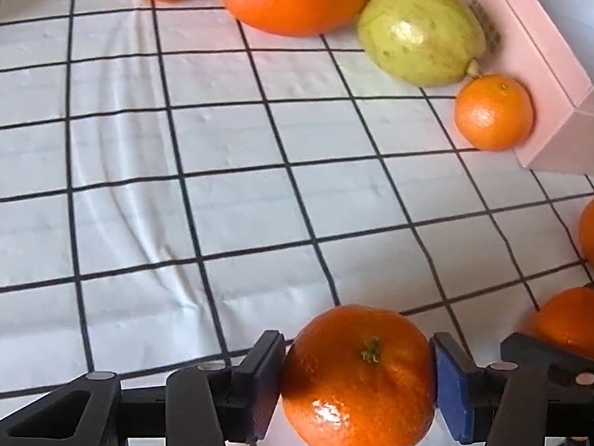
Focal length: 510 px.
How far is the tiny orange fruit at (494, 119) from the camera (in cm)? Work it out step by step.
True span ≈ 4.1 cm
Endpoints: (494, 75), (494, 151)
Span in pixels = 151 − 75 = 76 px
Depth = focal length × true span / span in pixels = 510 × 4.1 / 76 = 27.5 cm
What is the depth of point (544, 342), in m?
0.191
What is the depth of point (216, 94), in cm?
23.6
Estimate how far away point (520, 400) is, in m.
0.085
